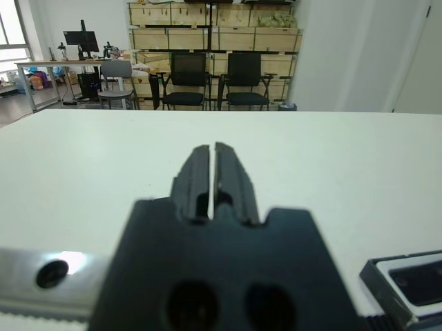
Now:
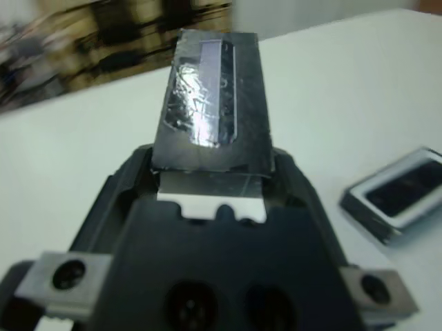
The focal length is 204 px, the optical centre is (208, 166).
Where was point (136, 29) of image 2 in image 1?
[203, 79]
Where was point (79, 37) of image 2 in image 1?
[153, 73]
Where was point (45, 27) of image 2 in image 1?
[132, 57]
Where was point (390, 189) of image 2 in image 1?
[418, 275]
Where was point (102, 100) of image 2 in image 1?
[158, 120]
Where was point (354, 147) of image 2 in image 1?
[388, 226]
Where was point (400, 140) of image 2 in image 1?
[438, 233]
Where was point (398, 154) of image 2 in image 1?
[434, 247]
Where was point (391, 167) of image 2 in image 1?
[423, 254]
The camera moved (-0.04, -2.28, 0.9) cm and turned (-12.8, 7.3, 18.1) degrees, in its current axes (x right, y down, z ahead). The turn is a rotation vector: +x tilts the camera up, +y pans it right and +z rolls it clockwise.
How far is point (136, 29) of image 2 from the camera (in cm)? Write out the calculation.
Match in image 1: (203, 79)
Lens distortion: small
Without the rotation = (203, 79) rotated by (12.8, -7.3, -18.1) degrees = (136, 28)
Parallax in y = 28 - 29 = -1 px, too small to triangulate
Depth: about 211.5 cm
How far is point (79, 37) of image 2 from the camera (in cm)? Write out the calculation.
Match in image 1: (153, 73)
Lens distortion: small
Without the rotation = (153, 73) rotated by (12.8, -7.3, -18.1) degrees = (75, 36)
Parallax in x = 75 - 79 = -4 px, too small to triangulate
Depth: about 223.2 cm
